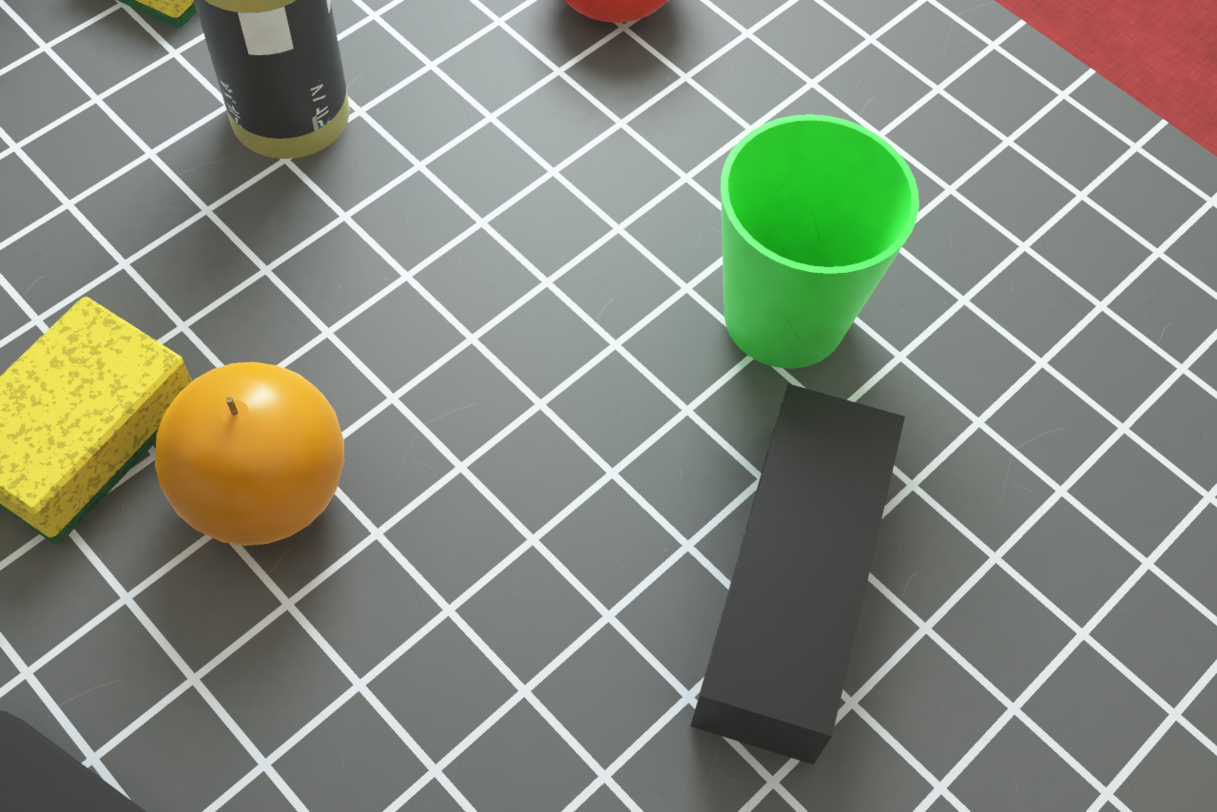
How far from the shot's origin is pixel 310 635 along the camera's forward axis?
0.554m

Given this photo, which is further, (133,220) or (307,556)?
(133,220)

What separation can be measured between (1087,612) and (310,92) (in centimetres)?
41.5

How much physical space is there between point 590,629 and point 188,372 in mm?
215

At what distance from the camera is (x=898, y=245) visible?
0.545 meters

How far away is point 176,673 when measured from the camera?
544mm

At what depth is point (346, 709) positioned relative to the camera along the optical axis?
54.0cm

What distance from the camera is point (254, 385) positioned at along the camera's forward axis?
53.3 cm

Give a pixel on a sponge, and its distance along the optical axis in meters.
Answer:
(80, 415), 0.561 meters

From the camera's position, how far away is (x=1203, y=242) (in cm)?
66.9

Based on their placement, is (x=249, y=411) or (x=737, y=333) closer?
(x=249, y=411)

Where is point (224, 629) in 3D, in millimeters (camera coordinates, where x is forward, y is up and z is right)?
(553, -90, -154)

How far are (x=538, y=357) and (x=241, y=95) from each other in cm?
18.5

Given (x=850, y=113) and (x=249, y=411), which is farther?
(x=850, y=113)

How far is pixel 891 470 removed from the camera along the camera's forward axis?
55.6 centimetres

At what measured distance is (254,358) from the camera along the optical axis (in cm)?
61.5

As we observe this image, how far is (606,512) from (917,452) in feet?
0.462

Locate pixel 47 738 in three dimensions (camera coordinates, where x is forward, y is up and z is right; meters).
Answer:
(0.521, -0.126, -0.213)
